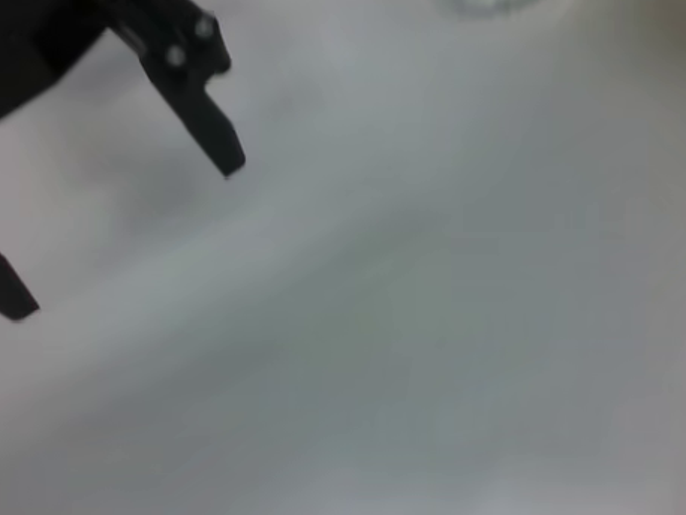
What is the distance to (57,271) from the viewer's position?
13.56 inches

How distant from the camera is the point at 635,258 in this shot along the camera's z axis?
0.29 metres

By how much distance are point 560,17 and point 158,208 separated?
162 mm

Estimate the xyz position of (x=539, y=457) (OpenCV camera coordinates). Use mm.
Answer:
(60, 61, 271)

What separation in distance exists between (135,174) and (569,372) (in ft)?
0.59

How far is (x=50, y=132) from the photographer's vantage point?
37.0 centimetres

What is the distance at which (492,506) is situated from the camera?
270 millimetres

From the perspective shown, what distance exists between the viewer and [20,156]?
1.213ft

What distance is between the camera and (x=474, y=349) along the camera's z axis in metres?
0.29

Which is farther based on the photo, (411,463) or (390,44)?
(390,44)

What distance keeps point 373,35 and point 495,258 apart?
0.10 metres

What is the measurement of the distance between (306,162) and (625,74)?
11.5cm

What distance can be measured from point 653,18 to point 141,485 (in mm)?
236

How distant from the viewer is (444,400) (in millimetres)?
286

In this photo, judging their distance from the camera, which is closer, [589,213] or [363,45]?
[589,213]

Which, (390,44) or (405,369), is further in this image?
(390,44)

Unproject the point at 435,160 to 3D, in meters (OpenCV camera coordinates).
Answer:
(0.032, -0.034, 0.319)

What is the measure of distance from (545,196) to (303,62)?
0.11 meters

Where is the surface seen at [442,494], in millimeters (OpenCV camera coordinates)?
(31, 73, 275)

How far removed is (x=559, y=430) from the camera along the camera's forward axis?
0.894 ft

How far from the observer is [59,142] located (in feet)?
1.20
